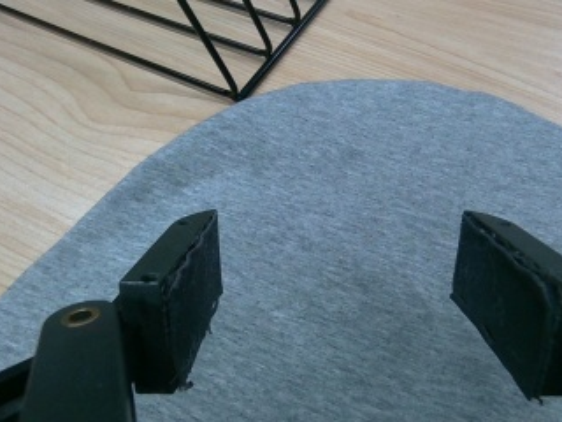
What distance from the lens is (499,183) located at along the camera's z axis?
151 mm

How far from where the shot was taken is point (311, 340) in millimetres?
127

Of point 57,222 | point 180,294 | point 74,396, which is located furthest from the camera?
point 57,222

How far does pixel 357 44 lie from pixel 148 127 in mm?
118

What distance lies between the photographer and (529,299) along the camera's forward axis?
0.220ft

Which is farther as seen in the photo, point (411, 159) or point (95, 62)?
point (95, 62)

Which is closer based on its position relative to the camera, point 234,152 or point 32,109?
point 234,152

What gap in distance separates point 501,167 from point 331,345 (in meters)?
0.10

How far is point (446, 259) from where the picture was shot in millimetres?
137

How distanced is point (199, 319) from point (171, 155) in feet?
0.30

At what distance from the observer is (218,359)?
0.412 ft

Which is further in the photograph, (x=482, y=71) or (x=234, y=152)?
(x=482, y=71)

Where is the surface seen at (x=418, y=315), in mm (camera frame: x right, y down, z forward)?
(47, 36, 128)

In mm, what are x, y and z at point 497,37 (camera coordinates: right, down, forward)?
(120, -96, 203)

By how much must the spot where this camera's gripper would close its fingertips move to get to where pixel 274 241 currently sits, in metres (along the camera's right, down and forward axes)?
(-0.018, 0.005, 0.033)

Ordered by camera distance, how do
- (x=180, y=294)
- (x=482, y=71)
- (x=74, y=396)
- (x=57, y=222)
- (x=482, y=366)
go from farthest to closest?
(x=482, y=71), (x=57, y=222), (x=482, y=366), (x=180, y=294), (x=74, y=396)

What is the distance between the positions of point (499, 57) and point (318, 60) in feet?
0.32

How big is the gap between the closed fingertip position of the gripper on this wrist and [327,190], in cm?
4.6

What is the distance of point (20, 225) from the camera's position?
6.29 inches

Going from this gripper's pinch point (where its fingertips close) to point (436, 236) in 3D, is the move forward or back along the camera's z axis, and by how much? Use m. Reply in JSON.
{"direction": "forward", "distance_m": 0.030}

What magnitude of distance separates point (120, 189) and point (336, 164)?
0.286 feet

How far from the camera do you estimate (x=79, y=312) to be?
0.07 m

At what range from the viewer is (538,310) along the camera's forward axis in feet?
0.21

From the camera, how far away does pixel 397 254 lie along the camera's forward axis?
14.0 cm

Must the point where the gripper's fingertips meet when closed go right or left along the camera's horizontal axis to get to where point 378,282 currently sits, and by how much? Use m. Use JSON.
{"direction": "right", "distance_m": 0.019}

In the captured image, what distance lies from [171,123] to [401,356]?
5.52 inches

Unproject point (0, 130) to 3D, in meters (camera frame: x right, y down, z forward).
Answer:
(-0.131, -0.038, 0.187)
